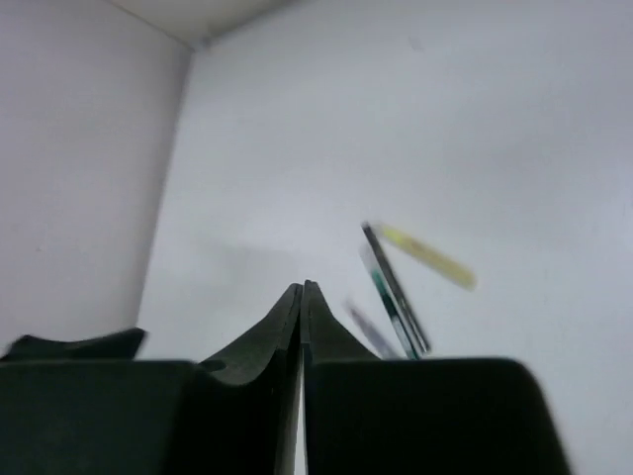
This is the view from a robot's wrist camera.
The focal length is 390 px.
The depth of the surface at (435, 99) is 39 cm.
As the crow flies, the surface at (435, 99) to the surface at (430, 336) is 23 cm.
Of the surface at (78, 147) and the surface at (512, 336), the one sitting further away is the surface at (78, 147).
